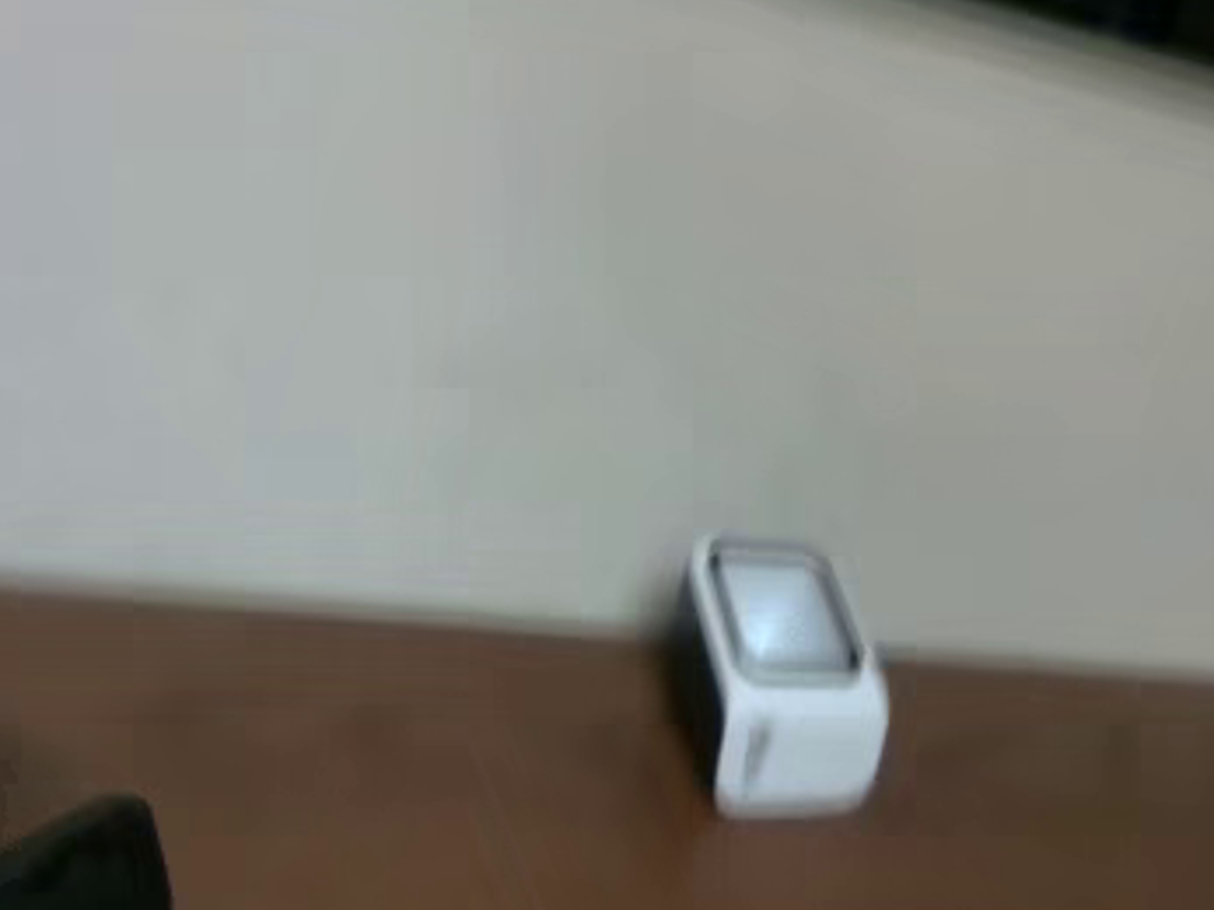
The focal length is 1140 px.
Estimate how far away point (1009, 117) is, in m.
0.580
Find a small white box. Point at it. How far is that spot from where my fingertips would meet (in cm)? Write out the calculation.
Where the fingertips would meet: at (689, 862), depth ≈ 9.5 cm
Small white box: at (781, 687), depth ≈ 52.7 cm
Ahead = object depth − fingertip depth = 52.7 − 9.5 = 43.2 cm
Right of the fingertips ≈ 3.8 cm
Down from the fingertips ≈ 7.2 cm
Distance = √(ahead² + right² + down²) = √(43.2² + 3.8² + 7.2²) = 44.0 cm
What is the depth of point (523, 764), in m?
0.528
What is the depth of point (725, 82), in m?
0.538
